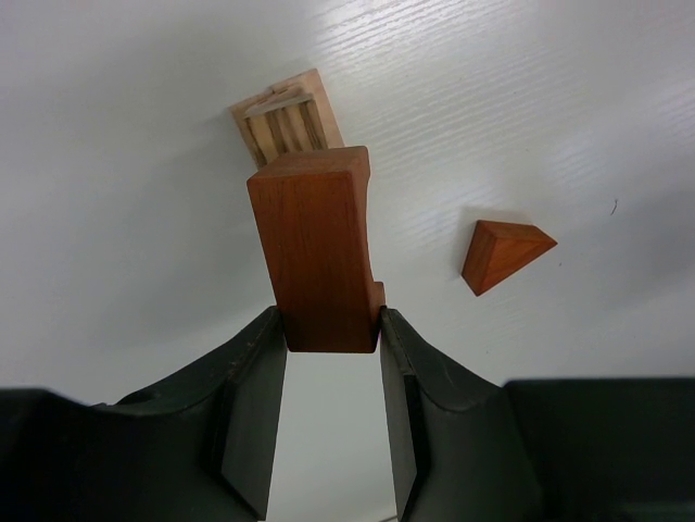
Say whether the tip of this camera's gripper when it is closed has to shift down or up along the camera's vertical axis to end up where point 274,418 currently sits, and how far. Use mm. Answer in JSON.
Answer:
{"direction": "down", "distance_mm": 25}

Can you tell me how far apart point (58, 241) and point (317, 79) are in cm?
17.9

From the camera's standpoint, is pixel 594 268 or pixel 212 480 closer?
pixel 212 480

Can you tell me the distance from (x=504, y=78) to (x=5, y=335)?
1.137 feet

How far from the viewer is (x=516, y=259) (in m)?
0.26

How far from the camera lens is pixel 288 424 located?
0.34 meters

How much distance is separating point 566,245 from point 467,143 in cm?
10.7

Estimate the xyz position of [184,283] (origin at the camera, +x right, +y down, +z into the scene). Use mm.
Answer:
(-107, 14, 271)

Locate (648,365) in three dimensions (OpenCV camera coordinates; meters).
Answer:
(0.251, 0.088, 0.356)

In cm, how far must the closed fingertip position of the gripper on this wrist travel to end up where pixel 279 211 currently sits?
4.8

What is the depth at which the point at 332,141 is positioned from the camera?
23.1cm

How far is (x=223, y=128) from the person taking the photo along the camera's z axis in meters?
0.23

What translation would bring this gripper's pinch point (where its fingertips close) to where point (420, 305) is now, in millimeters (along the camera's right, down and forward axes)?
(56, 12, 151)

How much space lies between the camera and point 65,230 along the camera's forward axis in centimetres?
24.7

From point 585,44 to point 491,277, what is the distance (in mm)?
141

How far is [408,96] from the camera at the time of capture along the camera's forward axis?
23.6 centimetres

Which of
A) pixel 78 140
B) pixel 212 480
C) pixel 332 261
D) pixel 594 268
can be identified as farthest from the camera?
pixel 594 268

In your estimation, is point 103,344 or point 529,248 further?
point 103,344

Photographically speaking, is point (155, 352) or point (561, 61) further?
point (155, 352)

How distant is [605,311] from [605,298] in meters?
0.01

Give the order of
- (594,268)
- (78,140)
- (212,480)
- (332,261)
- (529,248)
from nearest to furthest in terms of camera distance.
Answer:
1. (212,480)
2. (332,261)
3. (78,140)
4. (529,248)
5. (594,268)

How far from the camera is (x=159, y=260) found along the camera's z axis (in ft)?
0.86

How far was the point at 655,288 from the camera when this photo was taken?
0.32 metres

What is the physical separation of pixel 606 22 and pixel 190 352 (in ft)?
1.06

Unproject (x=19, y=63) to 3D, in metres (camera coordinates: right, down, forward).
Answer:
(-0.164, -0.097, 0.208)

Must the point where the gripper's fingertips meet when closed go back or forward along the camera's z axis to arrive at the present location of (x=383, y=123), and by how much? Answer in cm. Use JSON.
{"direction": "forward", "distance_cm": 9.2}

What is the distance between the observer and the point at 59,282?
26.1 centimetres
